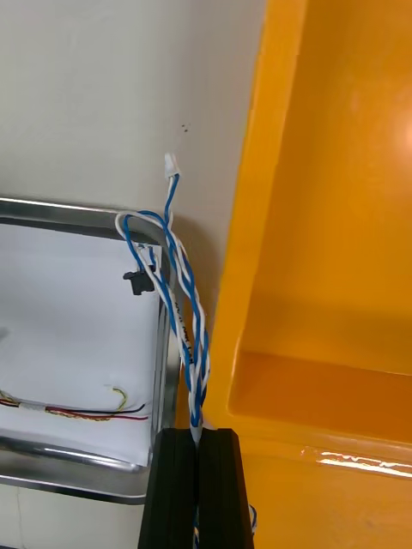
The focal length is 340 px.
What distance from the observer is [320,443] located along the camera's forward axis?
0.21 metres

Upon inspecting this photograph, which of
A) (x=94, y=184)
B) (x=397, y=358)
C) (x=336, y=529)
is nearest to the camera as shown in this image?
(x=94, y=184)

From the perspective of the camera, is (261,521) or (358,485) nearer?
(358,485)

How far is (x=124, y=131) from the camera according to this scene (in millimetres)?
216

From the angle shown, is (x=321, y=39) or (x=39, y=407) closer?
(x=321, y=39)

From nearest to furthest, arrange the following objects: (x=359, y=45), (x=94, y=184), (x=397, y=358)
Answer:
(x=359, y=45)
(x=94, y=184)
(x=397, y=358)

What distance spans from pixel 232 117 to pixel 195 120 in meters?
0.02

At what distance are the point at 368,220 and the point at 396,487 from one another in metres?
0.25

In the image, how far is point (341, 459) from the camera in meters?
0.21

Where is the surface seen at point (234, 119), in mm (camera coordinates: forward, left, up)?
(208, -22, 95)

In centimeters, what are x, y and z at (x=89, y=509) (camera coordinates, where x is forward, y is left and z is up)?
(35.2, 11.5, -24.7)

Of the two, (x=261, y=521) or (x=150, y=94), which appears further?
(x=261, y=521)

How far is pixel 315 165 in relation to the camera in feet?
0.70

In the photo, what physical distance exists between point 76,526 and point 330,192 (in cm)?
41.9

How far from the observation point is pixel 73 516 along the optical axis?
1.177 feet

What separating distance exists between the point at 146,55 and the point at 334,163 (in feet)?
0.43

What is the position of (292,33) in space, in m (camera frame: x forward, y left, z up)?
(0.134, -0.037, 0.096)

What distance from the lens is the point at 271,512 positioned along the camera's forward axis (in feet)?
1.05

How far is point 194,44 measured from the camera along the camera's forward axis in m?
0.20

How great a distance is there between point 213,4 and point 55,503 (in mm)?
456

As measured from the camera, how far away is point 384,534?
318 mm

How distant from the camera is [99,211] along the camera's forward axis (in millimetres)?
205

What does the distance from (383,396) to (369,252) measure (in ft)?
0.34
